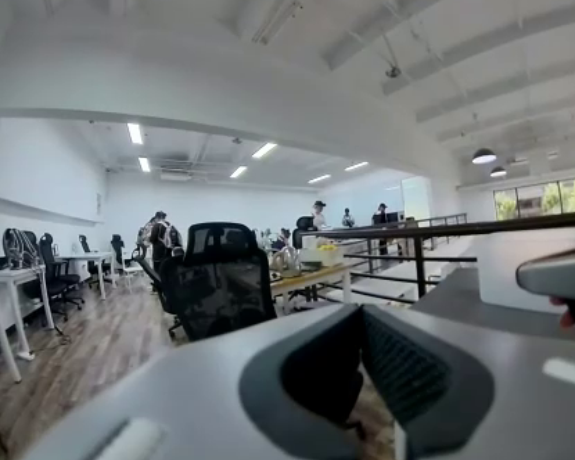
- Estimate the camera's range to the spot at pixel (x=337, y=128). (in centimeters) Just the number.
= 280
- Could you estimate how far the spot at pixel (x=250, y=74) is from the camera in centimeters? Just the number.
= 212
- Which one's further back, the spot at pixel (x=193, y=266) or the spot at pixel (x=376, y=60)?
= spot at pixel (x=376, y=60)
- Depth estimate for the spot at pixel (x=434, y=38), please. (in centimeters) Just the number.
= 175
- How far back from the lens is the spot at pixel (x=261, y=22) in centimeters? Just the number.
= 178
- I'm wondering how far the spot at pixel (x=261, y=22) is from the spot at pixel (x=250, y=74). (in centimeters) Just the number.
= 63
